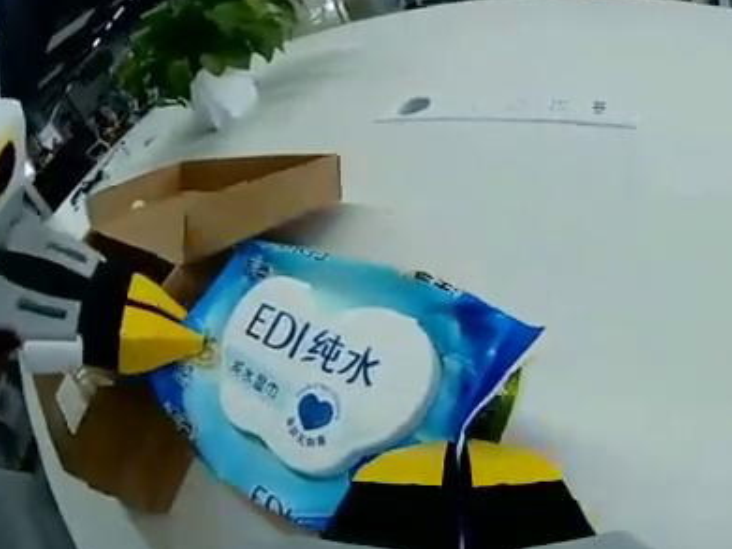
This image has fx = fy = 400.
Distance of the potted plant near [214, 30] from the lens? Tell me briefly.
Along the camera's viewing axis, the potted plant near [214, 30] is 0.555 meters out.
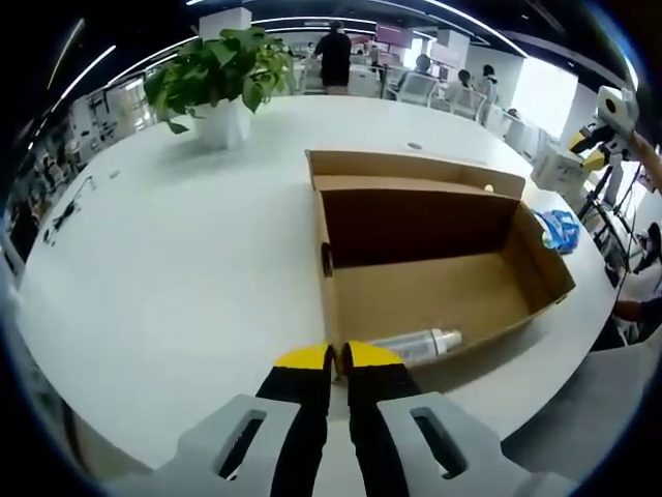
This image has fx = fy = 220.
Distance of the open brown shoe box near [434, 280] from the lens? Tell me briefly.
Along the camera's viewing axis, the open brown shoe box near [434, 280] is 0.243 meters out.
